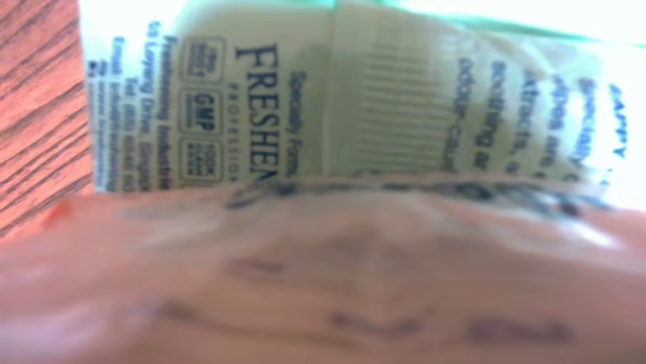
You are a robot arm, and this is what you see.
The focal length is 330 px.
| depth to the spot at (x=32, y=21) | 12 centimeters |
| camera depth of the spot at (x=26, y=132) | 13 centimeters |
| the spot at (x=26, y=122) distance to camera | 13 centimeters |
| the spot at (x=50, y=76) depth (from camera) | 13 centimeters |
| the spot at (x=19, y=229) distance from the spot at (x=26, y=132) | 4 centimeters |
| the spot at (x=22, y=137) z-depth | 13 centimeters |
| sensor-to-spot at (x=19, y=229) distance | 14 centimeters |
